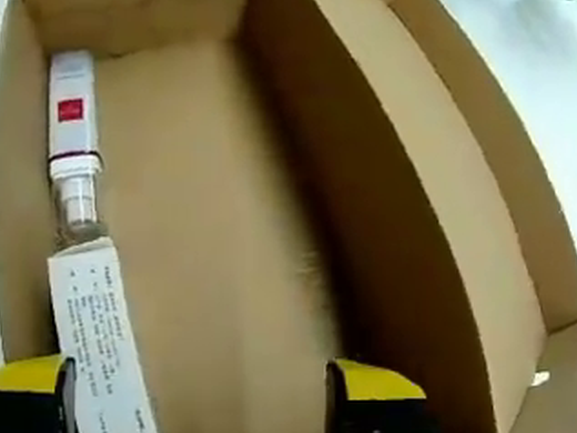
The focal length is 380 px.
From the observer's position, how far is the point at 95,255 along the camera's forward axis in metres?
0.127

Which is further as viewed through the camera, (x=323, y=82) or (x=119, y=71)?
(x=119, y=71)

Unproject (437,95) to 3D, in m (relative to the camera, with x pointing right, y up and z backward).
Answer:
(0.106, 0.079, -0.243)

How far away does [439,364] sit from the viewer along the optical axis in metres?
0.148

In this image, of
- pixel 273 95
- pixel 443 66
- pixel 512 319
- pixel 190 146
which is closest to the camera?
pixel 512 319

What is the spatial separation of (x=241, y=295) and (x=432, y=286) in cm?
9.9

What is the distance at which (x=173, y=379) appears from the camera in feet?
0.574

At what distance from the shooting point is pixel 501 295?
0.539ft

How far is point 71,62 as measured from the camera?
0.636 feet

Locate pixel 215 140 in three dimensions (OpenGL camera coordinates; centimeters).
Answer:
(-4.4, 4.6, -22.8)

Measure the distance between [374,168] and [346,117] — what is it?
0.029 metres

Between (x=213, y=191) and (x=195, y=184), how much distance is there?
0.011m

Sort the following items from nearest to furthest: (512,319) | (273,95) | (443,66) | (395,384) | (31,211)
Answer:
(395,384) < (31,211) < (512,319) < (273,95) < (443,66)

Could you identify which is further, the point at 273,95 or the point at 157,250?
the point at 273,95

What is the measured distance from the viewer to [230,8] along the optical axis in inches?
9.25

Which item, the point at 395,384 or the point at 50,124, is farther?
the point at 50,124

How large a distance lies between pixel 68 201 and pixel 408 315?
6.80 inches

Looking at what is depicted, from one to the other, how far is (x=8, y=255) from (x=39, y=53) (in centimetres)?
14.6

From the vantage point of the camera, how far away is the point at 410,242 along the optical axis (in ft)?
0.521

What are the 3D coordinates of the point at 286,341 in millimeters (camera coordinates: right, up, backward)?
(1, -66, -197)

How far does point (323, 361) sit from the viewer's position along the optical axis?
0.198 m

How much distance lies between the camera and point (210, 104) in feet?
0.779

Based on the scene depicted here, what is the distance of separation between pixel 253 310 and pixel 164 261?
0.177 ft
